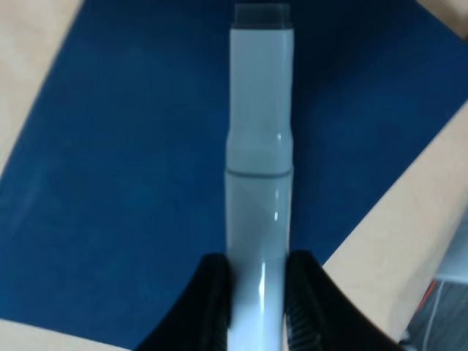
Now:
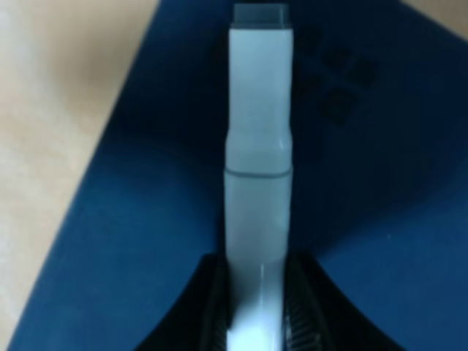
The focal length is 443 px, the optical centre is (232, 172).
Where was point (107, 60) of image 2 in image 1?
out of view
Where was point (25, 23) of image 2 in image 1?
out of view
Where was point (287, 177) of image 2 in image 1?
on the gripper
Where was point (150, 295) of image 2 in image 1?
[117, 152]
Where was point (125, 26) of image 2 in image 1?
out of view
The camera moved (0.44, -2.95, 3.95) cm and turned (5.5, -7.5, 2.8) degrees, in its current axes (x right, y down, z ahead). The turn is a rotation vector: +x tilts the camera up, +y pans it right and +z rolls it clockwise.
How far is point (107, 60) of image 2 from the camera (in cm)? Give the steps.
Same point in image 1: out of view, so can't triangulate
Estimated depth ≈ 13.1 cm
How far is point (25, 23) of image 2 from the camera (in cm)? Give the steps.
Same point in image 1: out of view, so can't triangulate
Estimated depth ≈ 12.7 cm
